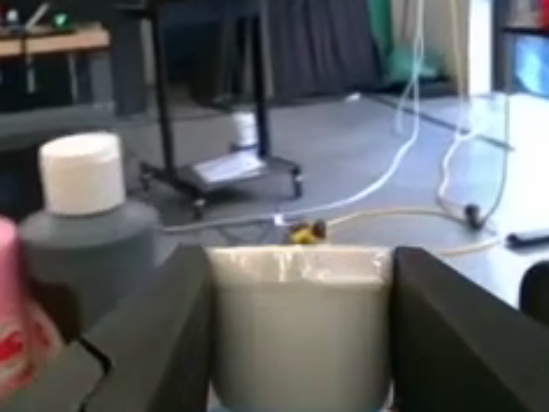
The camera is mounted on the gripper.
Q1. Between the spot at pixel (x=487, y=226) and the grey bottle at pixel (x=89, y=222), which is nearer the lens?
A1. grey bottle at pixel (x=89, y=222)

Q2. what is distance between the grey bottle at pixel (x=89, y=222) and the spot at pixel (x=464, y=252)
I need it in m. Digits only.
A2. 2.54

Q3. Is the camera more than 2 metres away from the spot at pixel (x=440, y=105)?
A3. Yep

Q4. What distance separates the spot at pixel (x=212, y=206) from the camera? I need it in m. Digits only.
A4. 3.26

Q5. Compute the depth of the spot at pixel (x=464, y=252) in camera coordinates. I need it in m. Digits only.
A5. 2.69

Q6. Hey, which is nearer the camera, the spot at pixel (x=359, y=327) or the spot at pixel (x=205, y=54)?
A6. spot at pixel (x=359, y=327)

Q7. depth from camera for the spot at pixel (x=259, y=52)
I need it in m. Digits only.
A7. 3.42

